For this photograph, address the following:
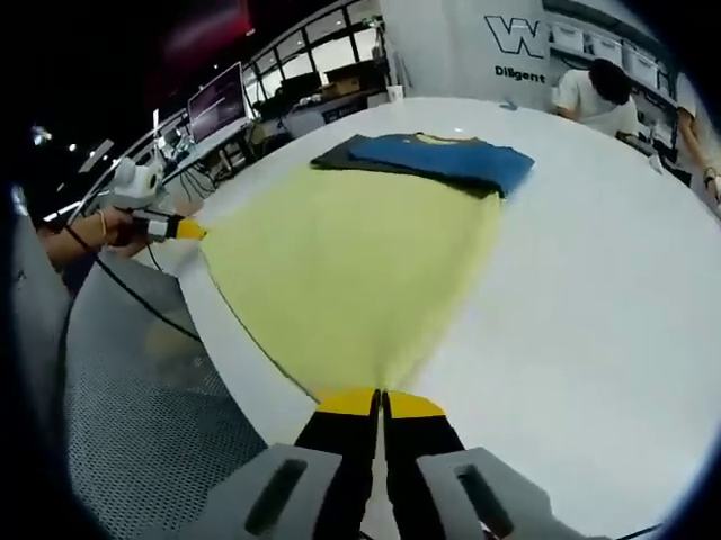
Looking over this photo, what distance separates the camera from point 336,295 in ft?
0.625

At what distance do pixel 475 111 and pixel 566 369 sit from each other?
0.774 meters

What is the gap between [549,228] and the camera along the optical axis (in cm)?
19.1

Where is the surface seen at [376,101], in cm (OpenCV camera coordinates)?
(3.6, -194.8, 202.2)

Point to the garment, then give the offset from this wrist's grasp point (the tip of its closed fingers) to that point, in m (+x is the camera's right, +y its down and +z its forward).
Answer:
(349,259), offset (-0.033, -0.077, 0.087)

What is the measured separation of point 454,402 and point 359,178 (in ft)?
0.999

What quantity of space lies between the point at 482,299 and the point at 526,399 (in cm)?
7.9

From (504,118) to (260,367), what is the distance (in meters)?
0.782

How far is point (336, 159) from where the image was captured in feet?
1.248

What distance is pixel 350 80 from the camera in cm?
174.9

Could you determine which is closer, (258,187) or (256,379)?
(256,379)

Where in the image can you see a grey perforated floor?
(135, 416)

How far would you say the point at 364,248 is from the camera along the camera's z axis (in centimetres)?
22.0

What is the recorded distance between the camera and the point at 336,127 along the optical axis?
2.091ft

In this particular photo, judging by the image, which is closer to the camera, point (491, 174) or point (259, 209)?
point (491, 174)

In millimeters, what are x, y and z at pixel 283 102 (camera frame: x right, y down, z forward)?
(-1079, -2160, 2102)

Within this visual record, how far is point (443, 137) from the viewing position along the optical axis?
39.9cm

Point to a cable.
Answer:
(124, 287)

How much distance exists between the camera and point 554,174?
0.258m

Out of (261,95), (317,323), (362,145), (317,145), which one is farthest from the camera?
(261,95)
